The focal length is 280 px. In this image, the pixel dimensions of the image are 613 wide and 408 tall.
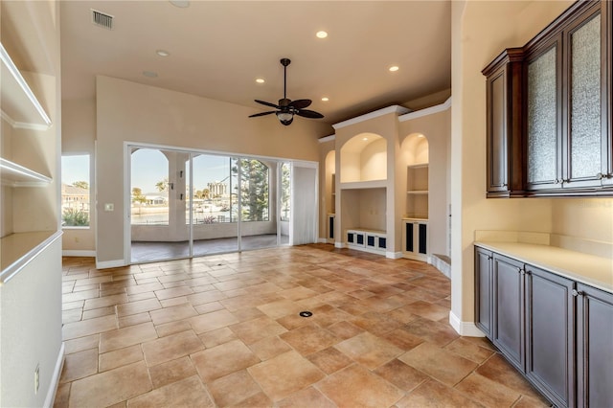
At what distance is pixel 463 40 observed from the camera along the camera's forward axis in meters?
2.83

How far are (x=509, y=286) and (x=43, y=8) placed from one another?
413cm

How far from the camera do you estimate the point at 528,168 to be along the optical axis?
2.45 meters

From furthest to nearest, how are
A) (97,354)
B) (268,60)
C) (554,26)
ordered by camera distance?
(268,60)
(97,354)
(554,26)

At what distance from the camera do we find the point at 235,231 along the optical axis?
7.86 meters

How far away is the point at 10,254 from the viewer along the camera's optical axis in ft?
4.44

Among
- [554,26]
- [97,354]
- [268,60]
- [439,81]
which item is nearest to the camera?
[554,26]

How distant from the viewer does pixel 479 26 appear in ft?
9.19

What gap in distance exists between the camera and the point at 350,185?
24.6 ft

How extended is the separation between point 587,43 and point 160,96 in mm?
6637

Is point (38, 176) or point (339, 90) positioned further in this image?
point (339, 90)

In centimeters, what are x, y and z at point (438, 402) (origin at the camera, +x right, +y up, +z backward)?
(90, -135, -189)

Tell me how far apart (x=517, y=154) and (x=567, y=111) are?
21.4 inches

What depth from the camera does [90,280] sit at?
4.71m

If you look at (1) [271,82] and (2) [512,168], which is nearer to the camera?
(2) [512,168]

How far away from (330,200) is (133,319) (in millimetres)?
6387

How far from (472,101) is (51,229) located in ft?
13.1

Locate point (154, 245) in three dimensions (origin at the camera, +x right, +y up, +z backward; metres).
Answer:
(-3.89, -1.07, -7.12)

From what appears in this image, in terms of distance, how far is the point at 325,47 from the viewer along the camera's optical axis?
14.6 feet

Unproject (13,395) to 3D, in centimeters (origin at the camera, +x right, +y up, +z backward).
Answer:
(-126, -83, -120)

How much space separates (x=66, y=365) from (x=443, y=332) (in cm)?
348

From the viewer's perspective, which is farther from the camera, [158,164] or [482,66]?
[158,164]

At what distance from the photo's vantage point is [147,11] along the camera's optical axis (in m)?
3.57
